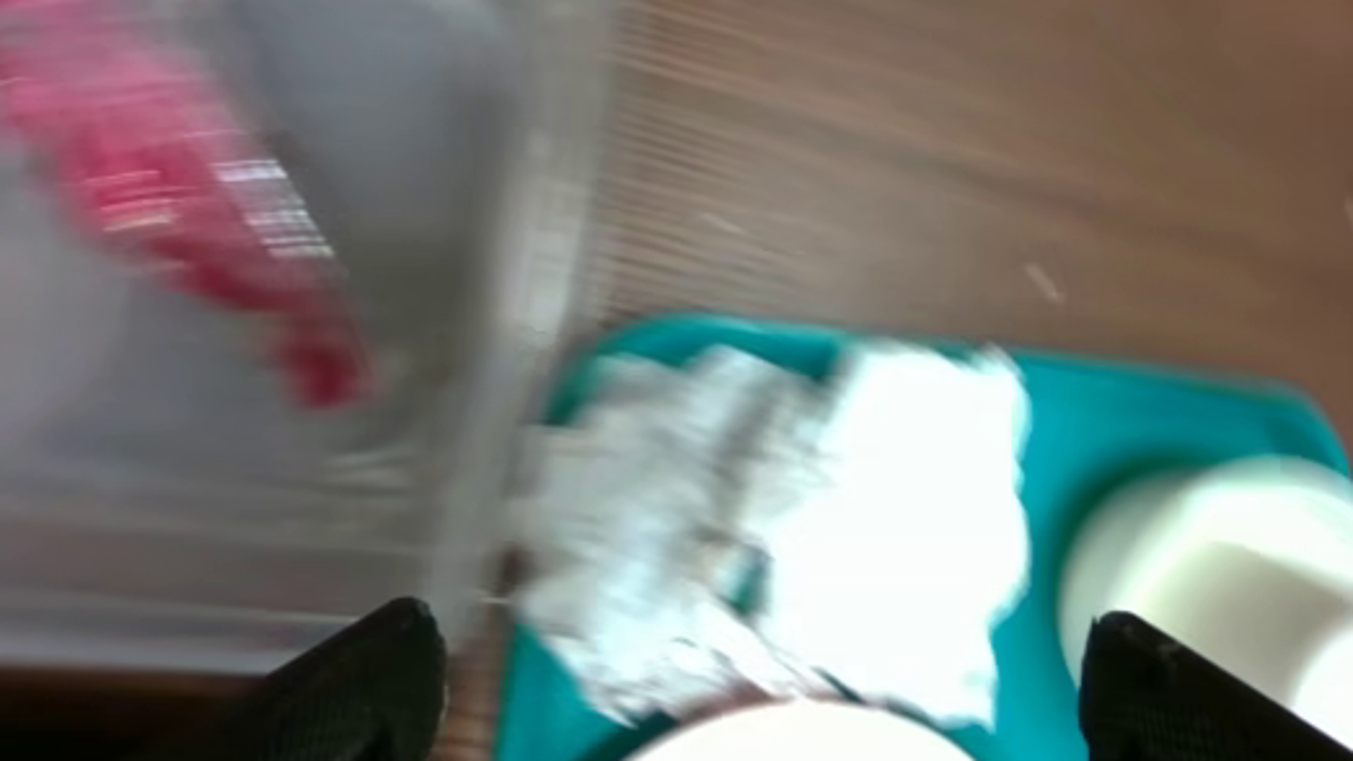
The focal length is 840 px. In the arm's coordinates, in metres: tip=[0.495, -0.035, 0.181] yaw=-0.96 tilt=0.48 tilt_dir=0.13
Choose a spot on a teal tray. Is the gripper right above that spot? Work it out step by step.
Teal tray: at (1129, 420)
Going straight down, the gripper lands at: (638, 444)
Gap right in the picture ≈ 0.183 m
Gap up in the picture ≈ 0.000 m
Picture right, in the arm's axes = (cos(yaw), sin(yaw)) = (cos(-0.96), sin(-0.96)) = (0.574, -0.819)
Picture up, in the arm's axes = (-sin(yaw), cos(yaw)) = (0.819, 0.574)
Move = gap right × picture right + gap up × picture up = 0.183 × (0.574, -0.819) + 0.000 × (0.819, 0.574) = (0.105, -0.150) m
Goal = tip + move = (0.495, -0.035) + (0.105, -0.150) = (0.600, -0.185) m
Distance to move = √(0.105² + (-0.150)²) = 0.183 m
Lined up (within 0.02 m)? 0.183 ≥ 0.02, so no
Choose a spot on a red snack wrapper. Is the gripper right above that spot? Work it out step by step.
Red snack wrapper: at (86, 71)
Going straight down, the gripper lands at: (638, 444)
Gap right in the picture ≈ -0.143 m
Gap up in the picture ≈ 0.100 m
Picture right, in the arm's axes = (cos(yaw), sin(yaw)) = (cos(-0.96), sin(-0.96)) = (0.574, -0.819)
Picture up, in the arm's axes = (-sin(yaw), cos(yaw)) = (0.819, 0.574)
Move = gap right × picture right + gap up × picture up = -0.143 × (0.574, -0.819) + 0.100 × (0.819, 0.574) = (0.000, 0.175) m
Goal = tip + move = (0.495, -0.035) + (0.000, 0.175) = (0.495, 0.140) m
Distance to move = √(0.000² + 0.175²) = 0.175 m
Lined up (within 0.02 m)? 0.175 ≥ 0.02, so no
